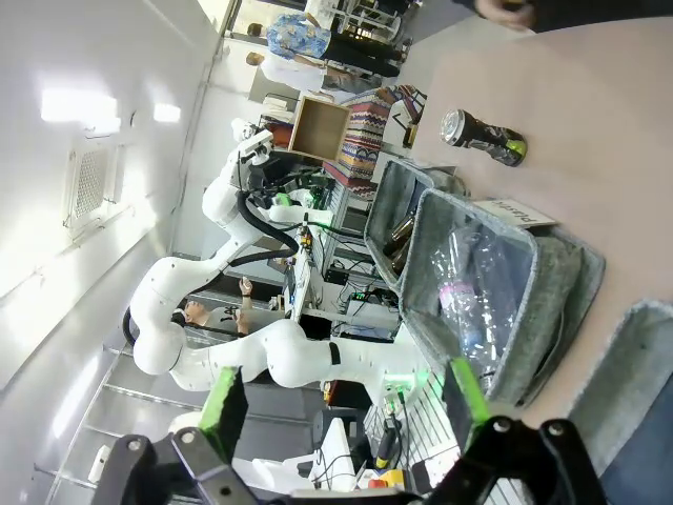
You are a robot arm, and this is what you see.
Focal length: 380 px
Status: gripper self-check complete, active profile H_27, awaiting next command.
The spot at pixel (401,338) vs the spot at pixel (217,209): is the first one nearer the camera? (Y/N)

N

Is the spot at pixel (358,462) in front of the spot at pixel (525,98), as seen from the camera? (Y/N)

N

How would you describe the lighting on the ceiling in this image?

Bright, with overexposed patches

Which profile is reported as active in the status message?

The active profile is H_27.

The dark can seen at (483,134) is how far from the camera? (Unit: centimeters)

I'd estimate 49.2 cm.

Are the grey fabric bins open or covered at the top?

Open at the top

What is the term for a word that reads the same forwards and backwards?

Such a word is called a palindrome.

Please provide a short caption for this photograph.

White robot arm beside a table with grey bins

